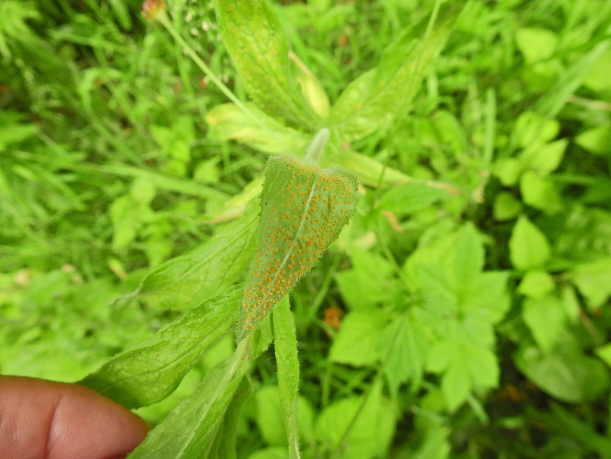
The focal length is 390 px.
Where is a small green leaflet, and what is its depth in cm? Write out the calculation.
Position in the image: (292, 230)
Opposite edges: (240, 338), (323, 169)
Size in pixels = √((323 − 240)² + (338 − 169)²) = 188 px
Actual size ≈ 4.3 cm
Distance from the camera = focal length × actual size / size in pixels = 390 × 4.3 / 188 = 8.9 cm
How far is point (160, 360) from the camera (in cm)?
10.3
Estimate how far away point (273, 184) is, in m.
0.092
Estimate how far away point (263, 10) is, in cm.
11.8
